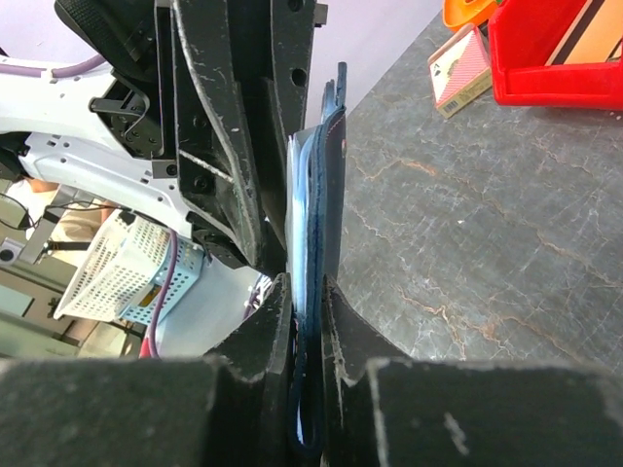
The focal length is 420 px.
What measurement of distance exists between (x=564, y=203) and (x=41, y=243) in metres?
0.880

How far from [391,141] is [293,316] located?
1.483 ft

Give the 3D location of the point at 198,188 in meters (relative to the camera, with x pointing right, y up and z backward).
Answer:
(-0.055, 0.022, -0.202)

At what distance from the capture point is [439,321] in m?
0.326

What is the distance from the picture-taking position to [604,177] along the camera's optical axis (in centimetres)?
27.7

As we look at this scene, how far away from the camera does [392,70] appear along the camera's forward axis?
0.629m

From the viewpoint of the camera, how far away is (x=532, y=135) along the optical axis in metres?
0.345

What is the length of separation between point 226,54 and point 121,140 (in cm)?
20.2

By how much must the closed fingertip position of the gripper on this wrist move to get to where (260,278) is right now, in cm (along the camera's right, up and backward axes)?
(-7.4, -5.0, -47.7)

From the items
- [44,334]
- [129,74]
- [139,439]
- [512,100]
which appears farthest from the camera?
[44,334]

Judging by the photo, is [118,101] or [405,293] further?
[405,293]

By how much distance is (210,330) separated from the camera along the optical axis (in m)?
0.683

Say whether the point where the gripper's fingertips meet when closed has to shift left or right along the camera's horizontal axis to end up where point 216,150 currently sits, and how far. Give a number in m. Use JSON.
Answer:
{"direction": "left", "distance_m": 0.042}

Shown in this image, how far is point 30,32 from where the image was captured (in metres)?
0.623

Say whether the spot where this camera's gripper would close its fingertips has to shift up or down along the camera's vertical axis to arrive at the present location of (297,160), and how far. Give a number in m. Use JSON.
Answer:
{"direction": "up", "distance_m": 0.037}

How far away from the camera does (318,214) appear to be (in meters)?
0.114

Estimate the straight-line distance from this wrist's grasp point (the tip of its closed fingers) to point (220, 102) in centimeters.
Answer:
7.8

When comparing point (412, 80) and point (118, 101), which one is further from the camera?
point (412, 80)

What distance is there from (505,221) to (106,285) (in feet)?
2.490

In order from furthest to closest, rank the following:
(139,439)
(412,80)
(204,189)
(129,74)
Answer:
1. (412,80)
2. (129,74)
3. (204,189)
4. (139,439)

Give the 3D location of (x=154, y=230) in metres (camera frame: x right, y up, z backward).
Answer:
(-0.321, 0.007, -0.857)

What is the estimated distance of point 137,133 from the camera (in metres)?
0.308

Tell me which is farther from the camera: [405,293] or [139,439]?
[405,293]

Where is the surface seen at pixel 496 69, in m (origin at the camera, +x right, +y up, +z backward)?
(0.151, 0.134, -0.342)

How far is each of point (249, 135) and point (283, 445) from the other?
0.421ft

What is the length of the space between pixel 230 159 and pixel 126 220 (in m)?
1.002

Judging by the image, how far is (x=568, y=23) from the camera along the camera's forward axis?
0.348 meters
